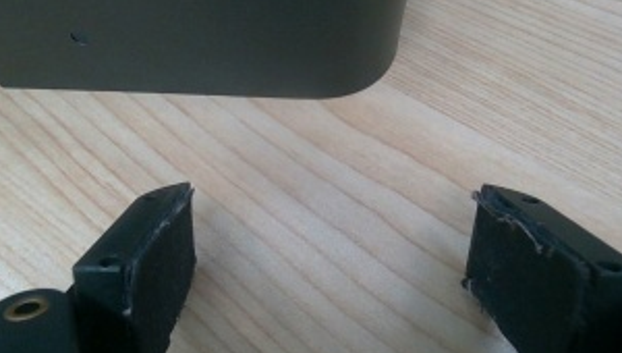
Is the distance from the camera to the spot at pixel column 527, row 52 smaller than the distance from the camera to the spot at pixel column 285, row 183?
no
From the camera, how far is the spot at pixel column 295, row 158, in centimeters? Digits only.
12.2
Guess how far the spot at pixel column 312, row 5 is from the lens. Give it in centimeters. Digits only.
10.7
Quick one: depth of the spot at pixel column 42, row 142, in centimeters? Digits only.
12.1
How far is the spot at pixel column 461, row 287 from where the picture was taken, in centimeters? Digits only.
10.5
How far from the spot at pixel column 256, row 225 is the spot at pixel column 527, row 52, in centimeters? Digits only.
10.2
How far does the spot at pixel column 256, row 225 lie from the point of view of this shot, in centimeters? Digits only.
11.1
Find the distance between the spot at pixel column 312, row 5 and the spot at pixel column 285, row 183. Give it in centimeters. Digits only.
4.4
